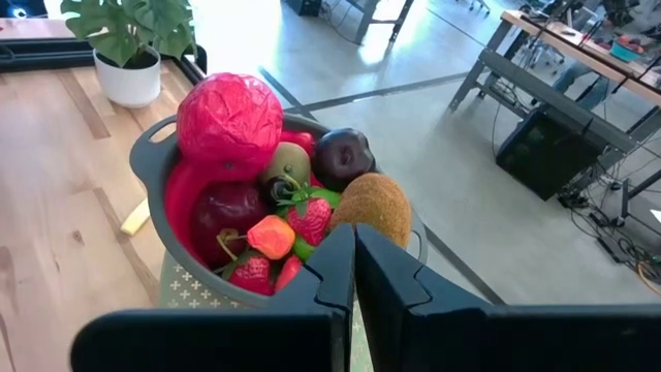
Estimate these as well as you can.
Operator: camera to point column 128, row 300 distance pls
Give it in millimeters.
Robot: 377 millimeters or so.
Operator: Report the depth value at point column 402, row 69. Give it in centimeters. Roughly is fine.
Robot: Estimated at 330 centimeters.
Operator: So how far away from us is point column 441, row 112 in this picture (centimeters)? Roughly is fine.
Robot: Estimated at 290 centimeters.
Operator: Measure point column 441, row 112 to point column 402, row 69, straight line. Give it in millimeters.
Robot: Roughly 688 millimeters in a straight line.
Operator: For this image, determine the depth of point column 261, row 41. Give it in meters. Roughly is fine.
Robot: Its depth is about 2.85 meters.
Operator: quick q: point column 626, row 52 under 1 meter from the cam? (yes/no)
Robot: No.
